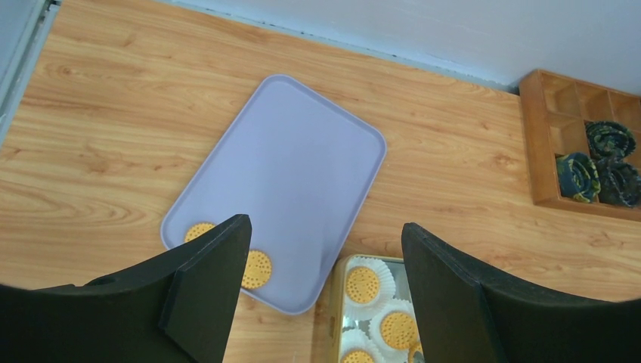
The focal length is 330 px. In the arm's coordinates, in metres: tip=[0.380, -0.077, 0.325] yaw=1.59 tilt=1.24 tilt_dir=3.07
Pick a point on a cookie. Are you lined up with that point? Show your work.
Cookie: at (257, 275)
Going straight down, the gripper lands at: (267, 276)
Error right in the image ≈ -0.012 m
Error up in the image ≈ 0.000 m
Image right, in the arm's axes = (cos(yaw), sin(yaw)) = (cos(1.59), sin(1.59)) = (-0.019, 1.000)
Image up, in the arm's axes = (-sin(yaw), cos(yaw)) = (-1.000, -0.019)
Move = error right × image right + error up × image up = -0.012 × (-0.019, 1.000) + 0.000 × (-1.000, -0.019) = (0.000, -0.012) m
Goal = tip + move = (0.380, -0.077) + (0.000, -0.012) = (0.380, -0.089) m
Distance to move = √(0.000² + (-0.012)²) = 0.012 m
Lined up (within 0.02 m)? 0.012 < 0.02, so yes
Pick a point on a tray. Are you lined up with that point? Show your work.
Tray: at (288, 170)
Going straight down, the gripper lands at: (267, 276)
Error right in the image ≈ 0.019 m
Error up in the image ≈ 0.150 m
Image right, in the arm's axes = (cos(yaw), sin(yaw)) = (cos(1.59), sin(1.59)) = (-0.019, 1.000)
Image up, in the arm's axes = (-sin(yaw), cos(yaw)) = (-1.000, -0.019)
Move = error right × image right + error up × image up = 0.019 × (-0.019, 1.000) + 0.150 × (-1.000, -0.019) = (-0.150, 0.016) m
Goal = tip + move = (0.380, -0.077) + (-0.150, 0.016) = (0.230, -0.061) m
Distance to move = √((-0.150)² + 0.016²) = 0.151 m
Lined up (within 0.02 m)? 0.151 ≥ 0.02, so no
